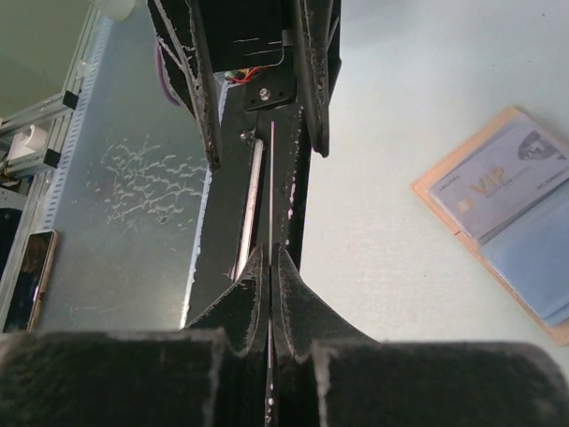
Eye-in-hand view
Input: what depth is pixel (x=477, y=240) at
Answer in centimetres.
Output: 30.9
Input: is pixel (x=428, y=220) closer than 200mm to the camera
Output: no
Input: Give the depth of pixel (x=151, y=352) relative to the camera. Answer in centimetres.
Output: 3.2
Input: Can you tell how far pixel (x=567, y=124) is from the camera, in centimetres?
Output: 30.9
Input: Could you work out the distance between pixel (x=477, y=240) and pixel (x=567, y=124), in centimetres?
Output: 11.2
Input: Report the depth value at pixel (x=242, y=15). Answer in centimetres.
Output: 19.4
